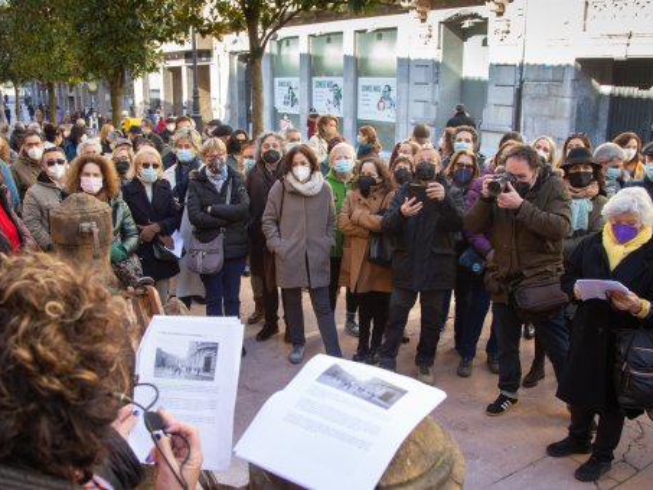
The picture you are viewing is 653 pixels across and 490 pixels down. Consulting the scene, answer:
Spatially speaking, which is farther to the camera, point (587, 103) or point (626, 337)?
point (587, 103)

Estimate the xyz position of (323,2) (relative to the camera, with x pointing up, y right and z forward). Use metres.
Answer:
(3.30, -0.04, 9.20)

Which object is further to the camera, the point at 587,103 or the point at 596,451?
the point at 587,103

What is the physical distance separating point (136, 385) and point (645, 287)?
113 inches

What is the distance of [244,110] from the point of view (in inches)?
1068

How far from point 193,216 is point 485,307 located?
2509 mm

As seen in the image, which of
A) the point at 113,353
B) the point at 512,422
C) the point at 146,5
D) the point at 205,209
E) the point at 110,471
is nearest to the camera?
the point at 113,353

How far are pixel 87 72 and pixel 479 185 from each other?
1130 cm

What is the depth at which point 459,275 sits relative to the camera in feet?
18.4

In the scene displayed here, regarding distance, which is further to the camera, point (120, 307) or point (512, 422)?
point (512, 422)

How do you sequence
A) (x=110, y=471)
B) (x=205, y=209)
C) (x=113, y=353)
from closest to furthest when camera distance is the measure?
(x=113, y=353), (x=110, y=471), (x=205, y=209)

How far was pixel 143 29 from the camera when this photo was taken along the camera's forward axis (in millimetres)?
12831

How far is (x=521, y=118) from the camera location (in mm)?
15187

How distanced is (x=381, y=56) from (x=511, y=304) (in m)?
16.1

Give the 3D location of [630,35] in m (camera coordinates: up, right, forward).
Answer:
(3.83, 5.55, 12.49)

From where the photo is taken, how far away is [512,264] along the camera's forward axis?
4635 millimetres

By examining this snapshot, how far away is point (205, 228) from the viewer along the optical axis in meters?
5.61

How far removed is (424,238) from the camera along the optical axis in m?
5.08

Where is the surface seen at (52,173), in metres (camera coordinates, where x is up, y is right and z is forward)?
(0.60, -2.30, 5.63)

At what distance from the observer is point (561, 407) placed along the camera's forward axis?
4973 millimetres

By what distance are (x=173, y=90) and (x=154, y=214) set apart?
3092 centimetres

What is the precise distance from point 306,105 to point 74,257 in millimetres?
20544

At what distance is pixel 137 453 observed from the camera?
1.94 metres
